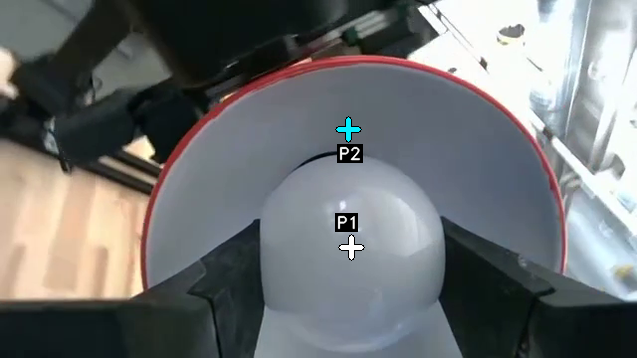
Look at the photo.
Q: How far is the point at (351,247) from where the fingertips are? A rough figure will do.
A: 3 cm
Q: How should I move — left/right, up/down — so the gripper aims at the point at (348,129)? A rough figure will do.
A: 0 cm left / 4 cm up
